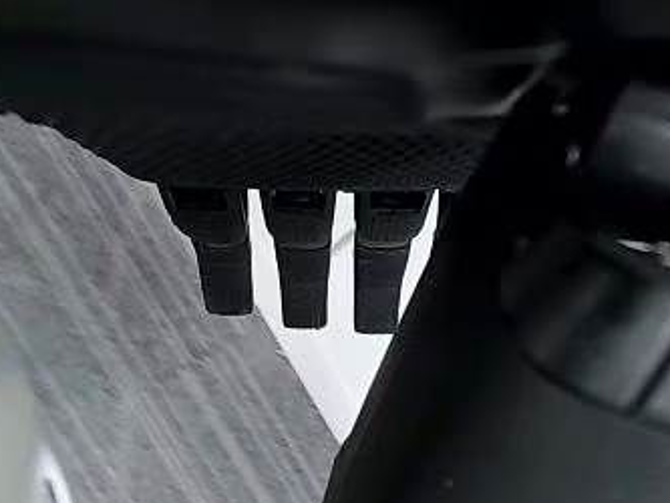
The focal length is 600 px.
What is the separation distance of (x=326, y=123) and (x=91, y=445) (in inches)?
22.95

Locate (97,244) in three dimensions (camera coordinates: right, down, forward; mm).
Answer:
(-241, -6, 624)

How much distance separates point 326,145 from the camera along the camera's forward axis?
0.080 meters

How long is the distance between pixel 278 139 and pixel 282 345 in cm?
59.1

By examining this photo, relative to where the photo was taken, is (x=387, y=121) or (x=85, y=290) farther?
(x=85, y=290)

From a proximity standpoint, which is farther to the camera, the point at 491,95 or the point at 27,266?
the point at 27,266

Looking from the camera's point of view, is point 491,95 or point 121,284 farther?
point 121,284

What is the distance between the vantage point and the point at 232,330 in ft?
2.124

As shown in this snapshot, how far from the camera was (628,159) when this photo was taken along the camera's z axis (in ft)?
0.165

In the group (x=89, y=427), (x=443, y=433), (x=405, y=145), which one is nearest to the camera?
(x=443, y=433)

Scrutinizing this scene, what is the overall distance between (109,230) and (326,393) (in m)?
0.280

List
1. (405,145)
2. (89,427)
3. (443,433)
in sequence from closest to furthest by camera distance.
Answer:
(443,433)
(405,145)
(89,427)

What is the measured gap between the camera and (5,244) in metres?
0.591

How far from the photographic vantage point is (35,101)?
6.5 cm

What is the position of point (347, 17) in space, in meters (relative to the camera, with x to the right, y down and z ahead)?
(0.001, -0.017, 0.049)

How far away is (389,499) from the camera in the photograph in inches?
2.26

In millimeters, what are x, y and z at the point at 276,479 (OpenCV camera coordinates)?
(-62, 242, 610)

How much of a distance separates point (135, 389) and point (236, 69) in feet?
1.935

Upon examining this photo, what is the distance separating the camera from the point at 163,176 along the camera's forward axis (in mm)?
90

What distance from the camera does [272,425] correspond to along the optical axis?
628 mm

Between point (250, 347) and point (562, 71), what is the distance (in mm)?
617

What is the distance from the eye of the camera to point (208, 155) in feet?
0.271
